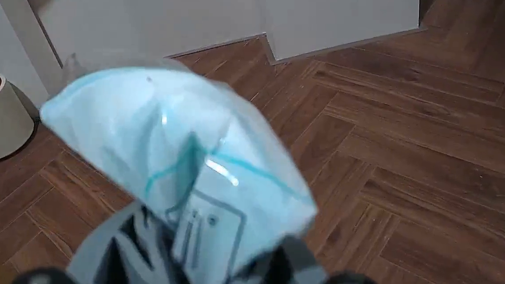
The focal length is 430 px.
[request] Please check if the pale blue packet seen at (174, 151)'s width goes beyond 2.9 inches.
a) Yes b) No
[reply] b
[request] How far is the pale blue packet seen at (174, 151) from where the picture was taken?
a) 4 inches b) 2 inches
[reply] a
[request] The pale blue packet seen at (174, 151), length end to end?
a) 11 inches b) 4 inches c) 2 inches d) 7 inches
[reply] c
